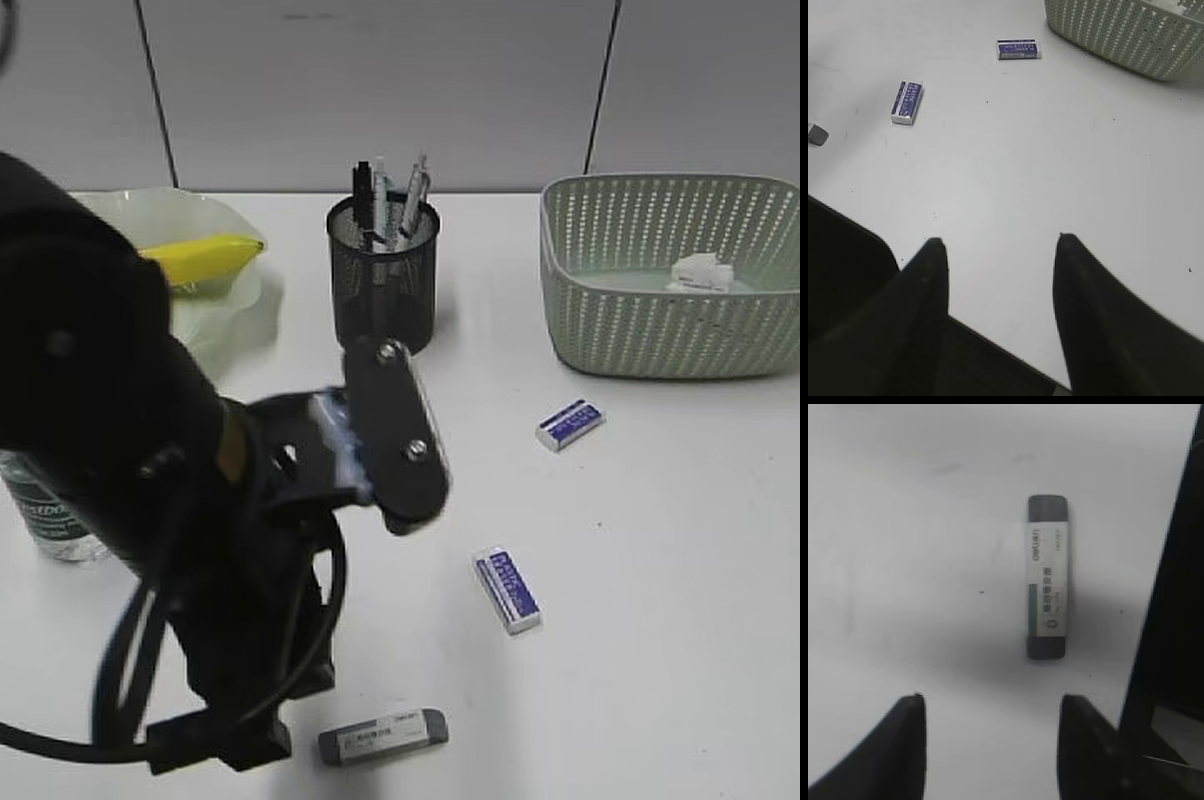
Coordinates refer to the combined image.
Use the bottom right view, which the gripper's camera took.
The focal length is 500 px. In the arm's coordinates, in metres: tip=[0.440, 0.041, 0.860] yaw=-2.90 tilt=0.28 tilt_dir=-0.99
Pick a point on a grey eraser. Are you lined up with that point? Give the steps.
Grey eraser: at (1048, 591)
Where the gripper would land: (1008, 660)
Offset right in the picture ≈ 0.016 m
Offset up in the picture ≈ 0.029 m
Picture right, in the arm's axes = (cos(yaw), sin(yaw)) = (cos(-2.90), sin(-2.90)) = (-0.971, -0.239)
Picture up, in the arm's axes = (-sin(yaw), cos(yaw)) = (0.239, -0.971)
Move = offset right * picture right + offset up * picture up = 0.016 * (-0.971, -0.239) + 0.029 * (0.239, -0.971) = (-0.009, -0.032) m
Goal = tip + move = (0.440, 0.041) + (-0.009, -0.032) = (0.431, 0.009) m
Distance to move = sqrt((-0.009)^2 + (-0.032)^2) = 0.033 m
Lined up (within 0.02 m)? 0.033 >= 0.02, so no
